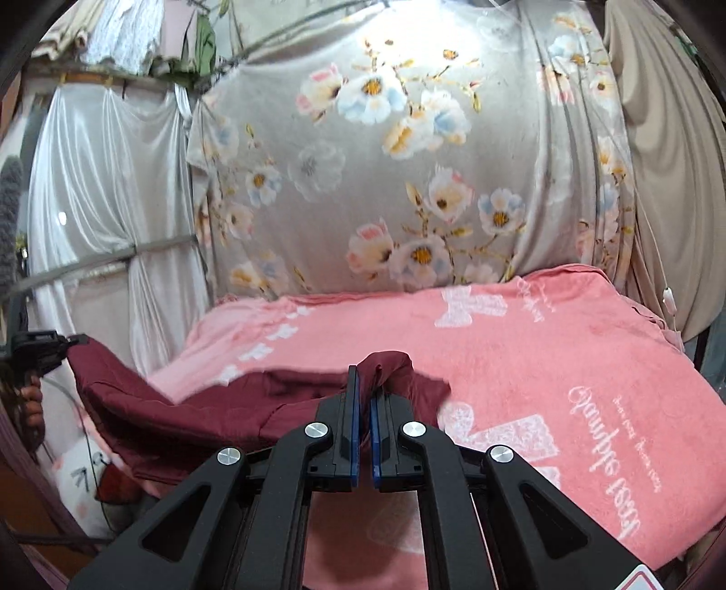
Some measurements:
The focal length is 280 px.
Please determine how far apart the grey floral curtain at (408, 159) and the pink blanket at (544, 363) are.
The pink blanket at (544, 363) lies at a distance from the grey floral curtain at (408, 159) of about 28.4 in.

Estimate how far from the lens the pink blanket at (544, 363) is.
The camera is separated from the pink blanket at (544, 363) by 18.7 in.

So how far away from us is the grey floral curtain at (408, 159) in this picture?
The grey floral curtain at (408, 159) appears at a camera distance of 32.3 in.

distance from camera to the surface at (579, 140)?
From where the picture was taken, the surface at (579, 140) is about 24.0 in away.

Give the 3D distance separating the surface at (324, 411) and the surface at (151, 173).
The surface at (324, 411) and the surface at (151, 173) are 48.4 in apart.

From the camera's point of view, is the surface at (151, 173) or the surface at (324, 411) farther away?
Checking the surface at (324, 411) against the surface at (151, 173), the farther from the camera turns out to be the surface at (151, 173).

